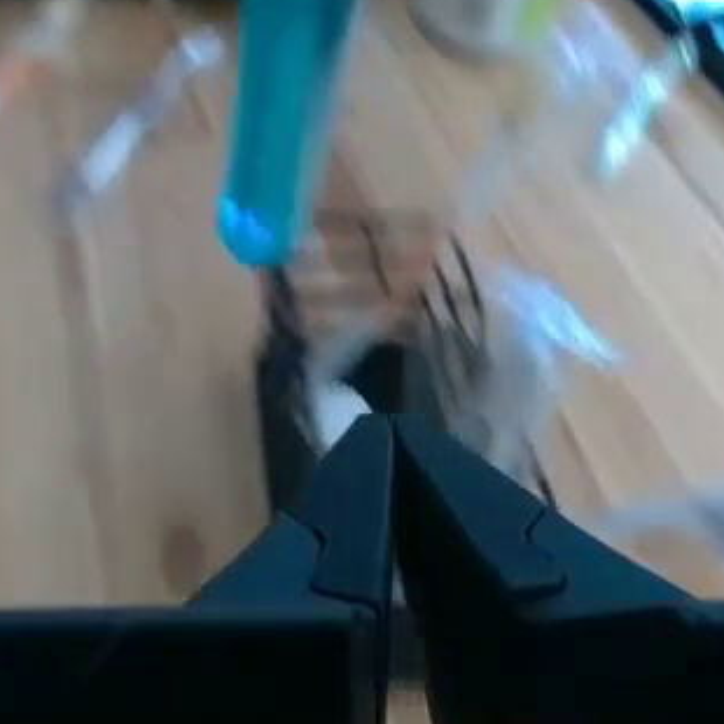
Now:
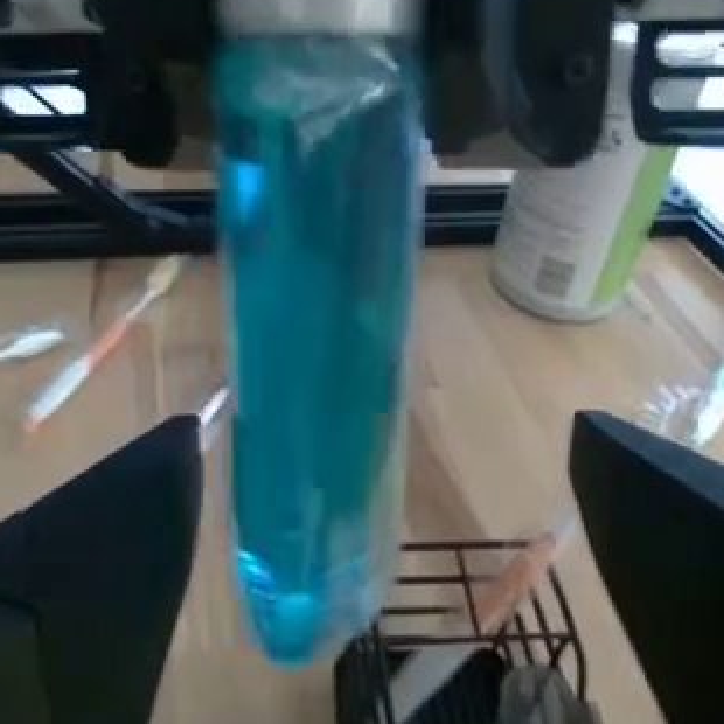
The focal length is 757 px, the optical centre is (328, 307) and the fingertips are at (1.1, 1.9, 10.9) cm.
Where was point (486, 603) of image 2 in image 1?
[394, 272]
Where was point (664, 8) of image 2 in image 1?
out of view
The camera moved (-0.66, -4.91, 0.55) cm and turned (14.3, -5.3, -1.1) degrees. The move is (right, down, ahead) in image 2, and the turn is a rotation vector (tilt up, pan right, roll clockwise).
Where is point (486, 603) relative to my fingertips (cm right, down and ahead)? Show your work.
Same point in image 1: (394, 272)
Lens distortion: small
Corrected for the turn = (394, 272) rotated by (-14.3, 5.3, 1.1) degrees = (467, 466)
Disparity in y = 466 - 603 = -137 px
Pixels from centre = 466 - 307 = 159 px
Depth = (focal length * move down - pixels from centre * move ahead) / disparity = (757 * (-4.91) - 159 * 0.55) / (-137) = (-3716.87 - 87.45) / (-137) = -3804.32 / (-137) = 27.8 cm
Right of the camera = (x - centre x) * depth / focal length = (486 - 328) * 27.8 / 757 = 5.8 cm
Down from the camera = (y - centre y) * depth / focal length = (603 - 307) * 27.8 / 757 = 10.9 cm
Offset = (right, down, depth) - fingertips = (5.8, 10.9, 27.8) - (1.1, 1.9, 10.9) = (4.7, 9.0, 16.9) cm
Between the fingers? no
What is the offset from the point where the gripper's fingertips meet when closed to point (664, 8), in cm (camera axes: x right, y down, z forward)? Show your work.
Same point in image 1: out of view, so can't triangulate
Estimated depth: about 14.1 cm
Right of the camera = (x - centre x) * depth / focal length = (664 - 328) * 14.1 / 757 = 6.3 cm
Down from the camera = (y - centre y) * depth / focal length = (8 - 307) * 14.1 / 757 = -5.6 cm
Offset = (right, down, depth) - fingertips = (6.3, -5.6, 14.1) - (1.1, 1.9, 10.9) = (5.2, -7.5, 3.2) cm
Between the fingers? no
